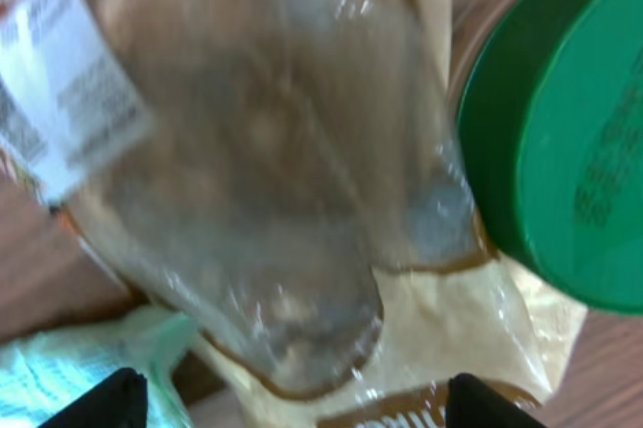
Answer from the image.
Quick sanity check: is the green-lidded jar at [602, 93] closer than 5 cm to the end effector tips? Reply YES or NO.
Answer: NO
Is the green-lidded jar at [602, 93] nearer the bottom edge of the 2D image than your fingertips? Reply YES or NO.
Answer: NO
